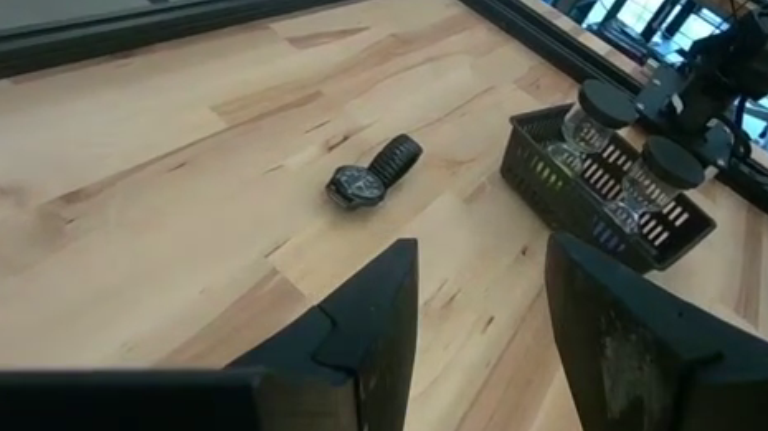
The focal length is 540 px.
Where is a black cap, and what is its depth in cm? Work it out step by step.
Location: (606, 101)
Edges: (580, 91), (635, 119)
Span in pixels = sqrt((635 - 580)**2 + (119 - 91)**2) = 62 px
True span ~ 4.5 cm
Distance from the camera = focal length * true span / span in pixels = 540 * 4.5 / 62 = 39.2 cm
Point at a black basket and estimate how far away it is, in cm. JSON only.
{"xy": [565, 198], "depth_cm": 39.9}
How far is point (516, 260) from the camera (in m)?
0.380
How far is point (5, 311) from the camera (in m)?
0.226
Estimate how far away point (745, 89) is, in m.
0.564
